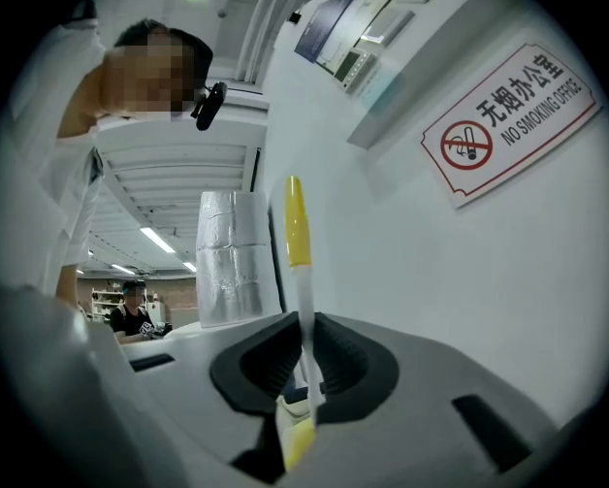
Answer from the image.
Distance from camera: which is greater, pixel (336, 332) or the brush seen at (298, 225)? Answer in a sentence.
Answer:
The brush seen at (298, 225) is further away.
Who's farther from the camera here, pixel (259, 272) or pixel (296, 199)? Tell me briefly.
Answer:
Farther: pixel (259, 272)
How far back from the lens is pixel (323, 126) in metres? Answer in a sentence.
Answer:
I'd estimate 0.356 metres.
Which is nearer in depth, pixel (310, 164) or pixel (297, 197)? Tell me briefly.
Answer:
Pixel (297, 197).
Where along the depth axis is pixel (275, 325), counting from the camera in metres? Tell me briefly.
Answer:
0.082 metres or so.
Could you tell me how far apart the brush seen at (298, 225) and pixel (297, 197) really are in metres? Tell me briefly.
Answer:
Close to 0.026 metres.
